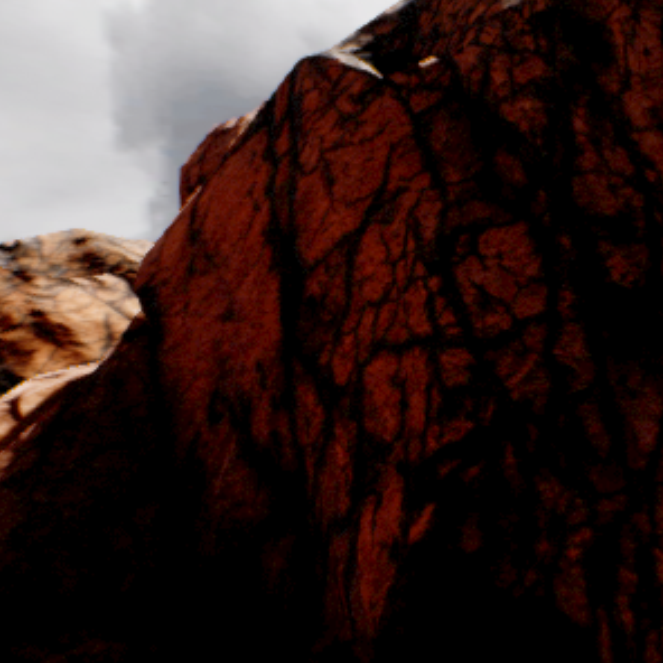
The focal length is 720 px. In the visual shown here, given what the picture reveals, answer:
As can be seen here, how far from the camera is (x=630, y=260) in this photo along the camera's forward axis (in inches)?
365

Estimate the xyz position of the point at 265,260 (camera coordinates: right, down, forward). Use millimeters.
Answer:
(-1084, -1218, 13038)

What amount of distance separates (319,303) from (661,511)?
5.99 metres

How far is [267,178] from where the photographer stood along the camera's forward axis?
1378 centimetres

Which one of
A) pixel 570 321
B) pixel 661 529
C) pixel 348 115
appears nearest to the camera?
pixel 661 529

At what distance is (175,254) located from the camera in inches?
615

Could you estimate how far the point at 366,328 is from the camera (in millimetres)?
10289

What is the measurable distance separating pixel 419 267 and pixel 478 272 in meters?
0.80

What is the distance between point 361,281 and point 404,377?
187cm

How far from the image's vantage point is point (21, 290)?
39411 millimetres

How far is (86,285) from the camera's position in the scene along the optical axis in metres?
40.9

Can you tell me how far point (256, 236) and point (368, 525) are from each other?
6301 mm

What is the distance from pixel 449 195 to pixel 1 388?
98.1 feet

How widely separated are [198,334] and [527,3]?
8.32 metres

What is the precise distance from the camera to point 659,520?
24.9ft

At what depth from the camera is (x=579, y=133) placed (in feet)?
33.9

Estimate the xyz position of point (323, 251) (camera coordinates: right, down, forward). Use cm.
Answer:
(-7, -125, 1164)

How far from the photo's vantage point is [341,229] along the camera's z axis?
11.3 meters

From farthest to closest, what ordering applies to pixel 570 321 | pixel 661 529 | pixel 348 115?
1. pixel 348 115
2. pixel 570 321
3. pixel 661 529

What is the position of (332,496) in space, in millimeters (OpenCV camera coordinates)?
(50, 2271, 9920)

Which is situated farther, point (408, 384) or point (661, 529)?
point (408, 384)

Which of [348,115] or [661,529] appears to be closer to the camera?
[661,529]
